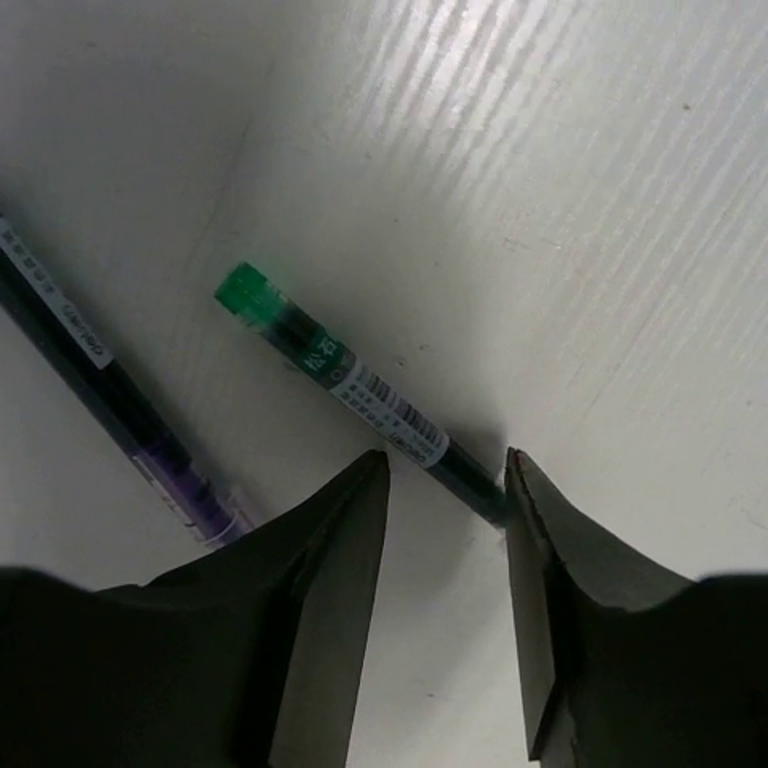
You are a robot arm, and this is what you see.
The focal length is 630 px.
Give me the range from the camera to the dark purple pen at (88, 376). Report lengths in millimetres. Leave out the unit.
118
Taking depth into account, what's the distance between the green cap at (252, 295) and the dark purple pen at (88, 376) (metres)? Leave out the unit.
0.034
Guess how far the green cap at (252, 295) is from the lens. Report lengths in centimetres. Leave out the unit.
12.1
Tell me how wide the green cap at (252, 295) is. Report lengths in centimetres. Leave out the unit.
1.2
